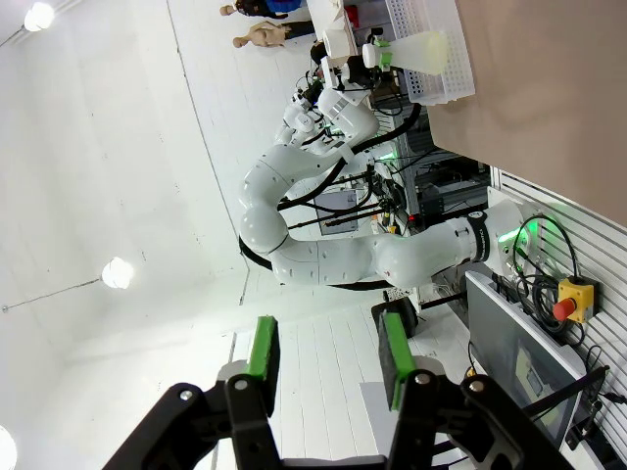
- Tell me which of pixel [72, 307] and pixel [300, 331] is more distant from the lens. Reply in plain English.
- For pixel [72, 307] versus pixel [300, 331], the deeper object is pixel [72, 307].
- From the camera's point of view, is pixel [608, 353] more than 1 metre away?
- No
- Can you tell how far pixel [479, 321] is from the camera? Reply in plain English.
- Relative to the camera, pixel [479, 321] sits at a depth of 1.06 metres.
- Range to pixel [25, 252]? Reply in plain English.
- From the viewpoint of this photo, pixel [25, 252] is 3.58 metres away.
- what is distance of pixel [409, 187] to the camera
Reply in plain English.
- The camera's distance to pixel [409, 187] comes out to 1.89 metres.
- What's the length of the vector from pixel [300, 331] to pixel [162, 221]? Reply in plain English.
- The 3D distance between pixel [300, 331] and pixel [162, 221] comes to 2.82 metres.
